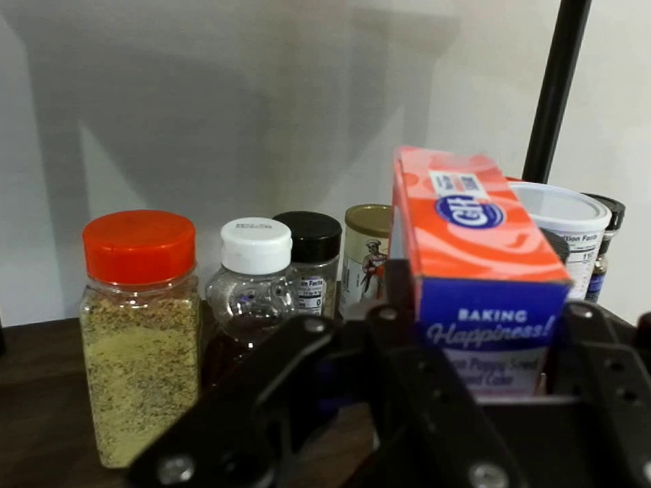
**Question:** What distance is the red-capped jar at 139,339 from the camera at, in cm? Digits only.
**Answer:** 26.7

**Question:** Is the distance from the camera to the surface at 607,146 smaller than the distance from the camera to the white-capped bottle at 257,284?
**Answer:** Nope.

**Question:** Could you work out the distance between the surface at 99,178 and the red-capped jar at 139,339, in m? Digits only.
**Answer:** 0.324

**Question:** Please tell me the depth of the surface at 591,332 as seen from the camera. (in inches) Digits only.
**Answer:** 4.4

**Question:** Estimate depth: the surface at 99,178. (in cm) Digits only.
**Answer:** 53.7

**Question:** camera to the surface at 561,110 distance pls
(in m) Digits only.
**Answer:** 0.520

